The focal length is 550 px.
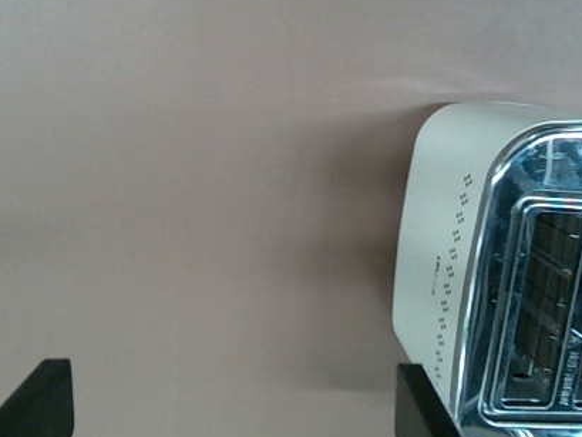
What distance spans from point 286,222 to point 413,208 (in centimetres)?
11.9

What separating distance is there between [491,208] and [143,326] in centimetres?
35.1

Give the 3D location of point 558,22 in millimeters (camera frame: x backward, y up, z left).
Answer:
(-494, 179, -244)

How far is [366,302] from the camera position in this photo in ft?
1.824

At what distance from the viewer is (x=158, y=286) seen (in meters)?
0.532

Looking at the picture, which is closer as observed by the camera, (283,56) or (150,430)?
(283,56)

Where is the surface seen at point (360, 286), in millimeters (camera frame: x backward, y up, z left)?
(-550, -66, -68)

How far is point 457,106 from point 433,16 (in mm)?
86

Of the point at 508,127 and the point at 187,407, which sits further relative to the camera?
the point at 187,407

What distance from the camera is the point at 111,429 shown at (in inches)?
22.51

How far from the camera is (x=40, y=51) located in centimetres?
46.2

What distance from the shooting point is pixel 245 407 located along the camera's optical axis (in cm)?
57.8

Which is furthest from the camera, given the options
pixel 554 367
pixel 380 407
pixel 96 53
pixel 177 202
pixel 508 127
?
pixel 380 407

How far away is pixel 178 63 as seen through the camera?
1.558 feet

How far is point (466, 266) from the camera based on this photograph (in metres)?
0.372

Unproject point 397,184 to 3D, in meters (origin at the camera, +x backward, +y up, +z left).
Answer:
(-0.524, 0.033, -0.101)

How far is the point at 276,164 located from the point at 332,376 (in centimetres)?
22.8

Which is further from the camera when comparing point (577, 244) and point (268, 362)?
point (268, 362)

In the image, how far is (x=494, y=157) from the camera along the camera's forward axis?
0.351 m

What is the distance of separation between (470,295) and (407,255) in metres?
0.127

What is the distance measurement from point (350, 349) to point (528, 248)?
25.6cm

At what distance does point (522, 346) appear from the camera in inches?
16.17

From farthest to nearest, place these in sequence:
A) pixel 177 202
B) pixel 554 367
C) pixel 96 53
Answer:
pixel 177 202 > pixel 96 53 > pixel 554 367
